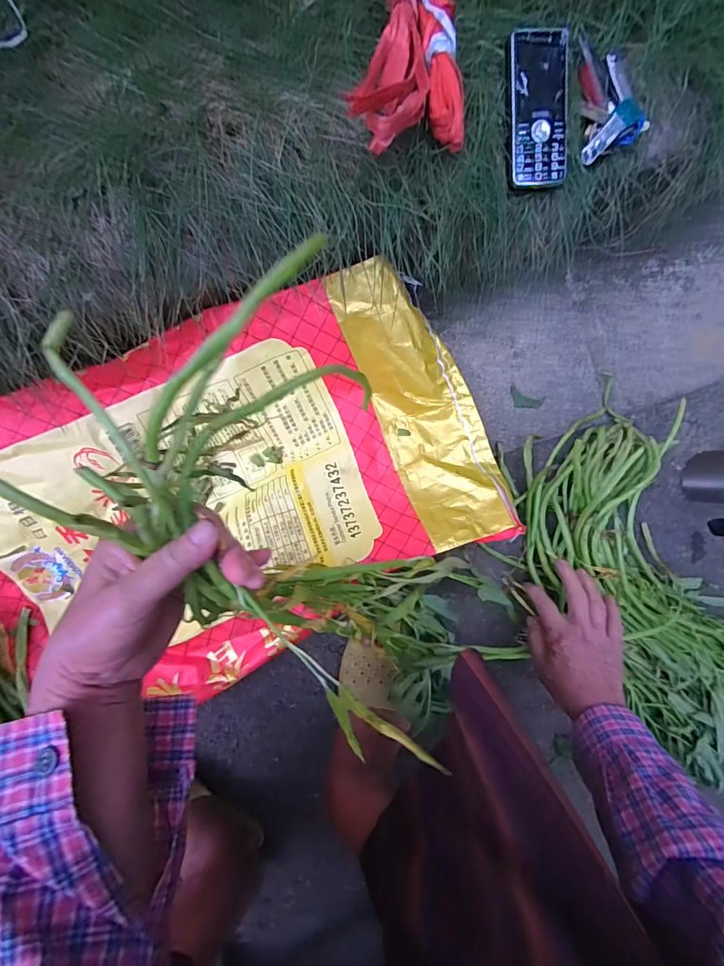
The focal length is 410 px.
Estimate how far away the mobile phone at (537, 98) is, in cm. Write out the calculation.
Edge pixels: (537, 28), (537, 189)
True size across the view ≈ 15.0 cm
Size in the image = 189 − 28 = 161 px
Depth = focal length × true size ÷ size in the image = 410 × 15.0 ÷ 161 = 38.2 cm
